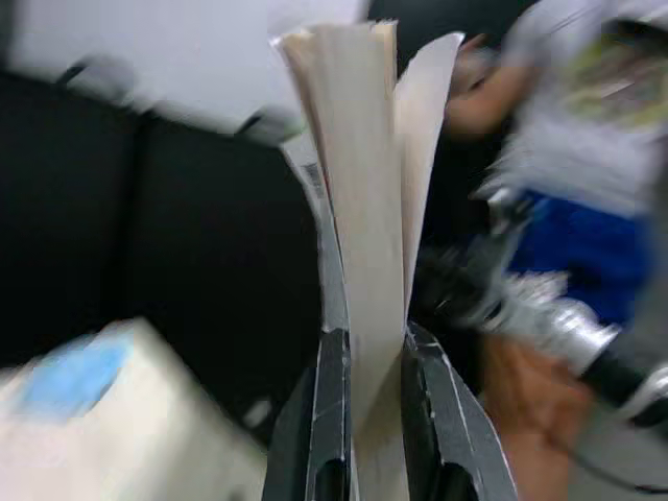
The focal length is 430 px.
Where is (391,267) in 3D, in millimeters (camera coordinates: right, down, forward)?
(12, 4, 94)

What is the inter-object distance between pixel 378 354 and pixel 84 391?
0.313m

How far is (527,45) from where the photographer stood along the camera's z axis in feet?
3.107

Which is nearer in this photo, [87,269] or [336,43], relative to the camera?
[336,43]

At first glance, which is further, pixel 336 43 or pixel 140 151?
pixel 140 151

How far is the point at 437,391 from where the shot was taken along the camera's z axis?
7.9 centimetres

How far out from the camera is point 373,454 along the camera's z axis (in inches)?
4.04

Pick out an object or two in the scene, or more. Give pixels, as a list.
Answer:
- blurred person [575, 135]

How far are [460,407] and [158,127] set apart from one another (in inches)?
37.58

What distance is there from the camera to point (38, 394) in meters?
0.312

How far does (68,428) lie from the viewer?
294mm

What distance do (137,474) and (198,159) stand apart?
735 mm

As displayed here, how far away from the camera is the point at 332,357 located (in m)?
0.087

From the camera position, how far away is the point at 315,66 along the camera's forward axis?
0.280 ft

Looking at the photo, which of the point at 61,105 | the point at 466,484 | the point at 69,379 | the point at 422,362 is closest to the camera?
the point at 466,484

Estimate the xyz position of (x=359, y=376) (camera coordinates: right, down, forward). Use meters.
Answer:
(0.005, 0.030, 0.099)

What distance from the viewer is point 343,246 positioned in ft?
0.308

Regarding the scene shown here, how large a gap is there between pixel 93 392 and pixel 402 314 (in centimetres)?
31.7
